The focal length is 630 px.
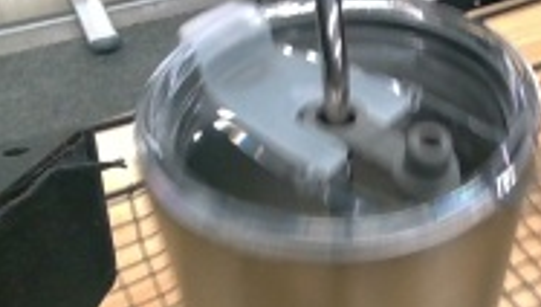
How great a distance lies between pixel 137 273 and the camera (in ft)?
1.046

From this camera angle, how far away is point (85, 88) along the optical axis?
1.477m

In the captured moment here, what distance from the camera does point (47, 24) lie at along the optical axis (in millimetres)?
1675

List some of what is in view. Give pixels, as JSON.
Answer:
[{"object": "clear lid", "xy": [241, 123]}]

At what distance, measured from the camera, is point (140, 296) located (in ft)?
1.014

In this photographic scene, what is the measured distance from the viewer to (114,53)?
157.2cm

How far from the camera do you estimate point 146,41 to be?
1601 millimetres

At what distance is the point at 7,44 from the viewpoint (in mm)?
1618
